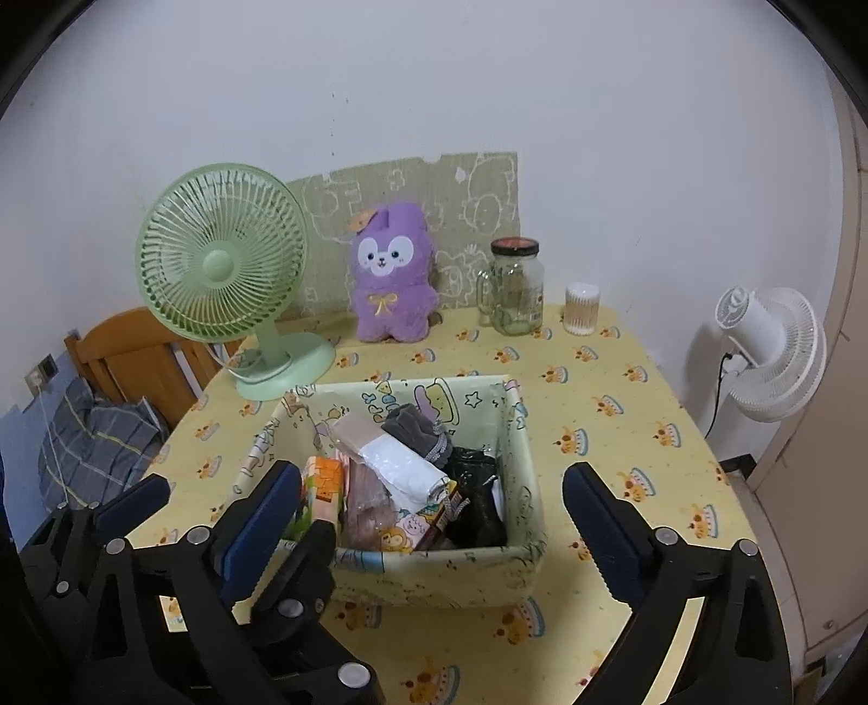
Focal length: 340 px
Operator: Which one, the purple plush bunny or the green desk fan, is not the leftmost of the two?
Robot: the purple plush bunny
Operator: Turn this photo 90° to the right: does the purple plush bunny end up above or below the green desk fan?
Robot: below
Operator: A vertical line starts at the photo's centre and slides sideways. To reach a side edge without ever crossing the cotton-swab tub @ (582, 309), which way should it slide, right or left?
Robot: left
